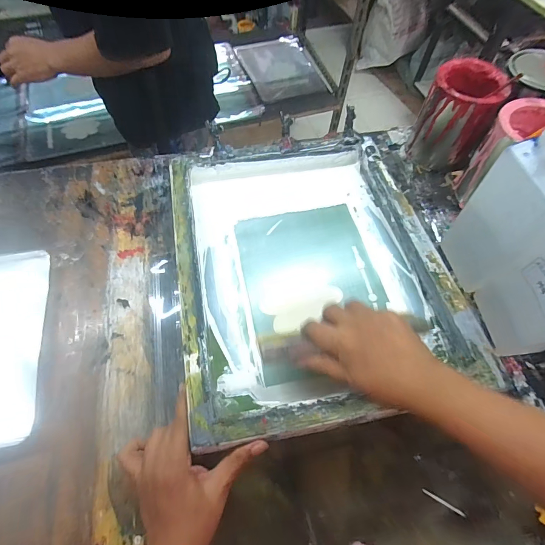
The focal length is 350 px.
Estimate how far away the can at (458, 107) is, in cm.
59.2
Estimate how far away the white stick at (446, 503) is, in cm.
38.6
